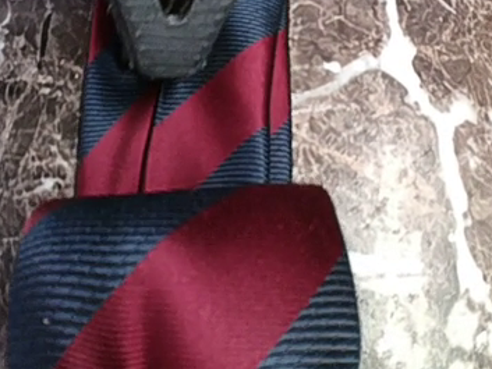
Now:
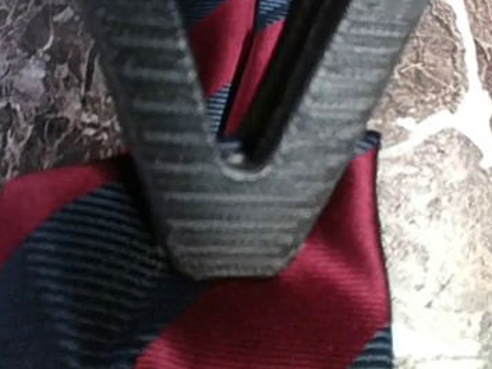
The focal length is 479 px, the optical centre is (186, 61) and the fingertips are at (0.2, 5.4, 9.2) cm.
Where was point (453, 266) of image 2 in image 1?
[387, 191]
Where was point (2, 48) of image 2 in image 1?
out of view
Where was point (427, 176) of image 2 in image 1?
[354, 111]
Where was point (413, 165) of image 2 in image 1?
[340, 102]
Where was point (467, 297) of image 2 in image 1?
[404, 218]
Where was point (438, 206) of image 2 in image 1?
[367, 138]
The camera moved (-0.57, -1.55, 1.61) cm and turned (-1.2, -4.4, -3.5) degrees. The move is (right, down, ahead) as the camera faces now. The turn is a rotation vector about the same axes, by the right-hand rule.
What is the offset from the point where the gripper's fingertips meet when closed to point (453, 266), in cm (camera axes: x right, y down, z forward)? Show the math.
Same point in image 1: (387, 191)
Lens distortion: too large to triangulate
Depth ≈ 10.2 cm
Right of the camera ≈ 6.9 cm
Down from the camera ≈ 5.3 cm
From the fingertips = (right, down, depth) - fingertips = (6.9, 5.3, 10.2) - (0.2, 5.4, 9.2) = (6.7, -0.1, 1.0) cm
Between the fingers? no
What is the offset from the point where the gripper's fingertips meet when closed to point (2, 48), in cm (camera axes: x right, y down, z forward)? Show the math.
Same point in image 1: out of view, so can't triangulate
Depth ≈ 14.4 cm
Right of the camera ≈ -5.8 cm
Down from the camera ≈ -0.4 cm
From the fingertips = (right, down, depth) - fingertips = (-5.8, -0.4, 14.4) - (0.2, 5.4, 9.2) = (-6.0, -5.8, 5.2) cm
Between the fingers? no
